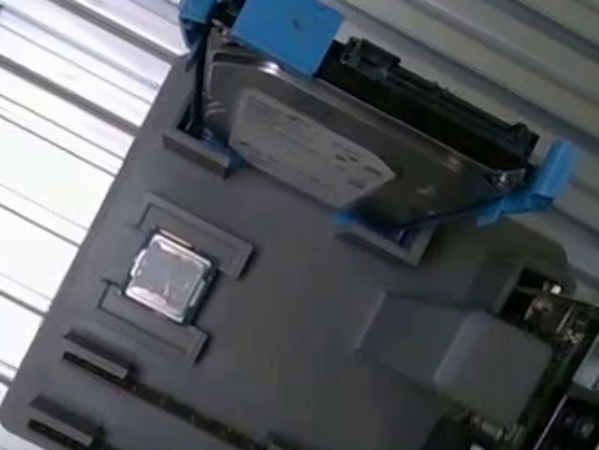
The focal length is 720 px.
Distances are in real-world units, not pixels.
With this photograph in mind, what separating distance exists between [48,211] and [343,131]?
17.8 centimetres

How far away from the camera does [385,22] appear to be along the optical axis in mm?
371

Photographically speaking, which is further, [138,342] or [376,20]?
[376,20]

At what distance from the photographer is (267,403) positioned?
1.137 feet

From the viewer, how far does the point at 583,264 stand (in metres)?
0.380

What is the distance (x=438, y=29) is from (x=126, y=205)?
175mm

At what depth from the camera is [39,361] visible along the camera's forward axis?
331 mm

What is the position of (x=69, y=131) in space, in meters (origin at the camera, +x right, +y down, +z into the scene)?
(-0.112, -0.046, 0.346)

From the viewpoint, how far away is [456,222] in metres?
0.365

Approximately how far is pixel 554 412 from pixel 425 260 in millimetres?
99

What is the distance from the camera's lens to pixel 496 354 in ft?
0.729

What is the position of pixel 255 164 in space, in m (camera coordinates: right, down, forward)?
(-0.021, -0.027, 0.334)

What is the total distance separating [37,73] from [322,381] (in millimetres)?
206

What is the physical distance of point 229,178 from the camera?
34.8cm

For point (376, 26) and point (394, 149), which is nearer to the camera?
point (394, 149)

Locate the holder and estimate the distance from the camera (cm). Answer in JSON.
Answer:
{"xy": [340, 352], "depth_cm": 35.3}

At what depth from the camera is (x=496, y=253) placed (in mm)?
361

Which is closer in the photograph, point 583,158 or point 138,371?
point 138,371

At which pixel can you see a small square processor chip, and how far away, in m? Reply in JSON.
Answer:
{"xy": [171, 276], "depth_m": 0.332}
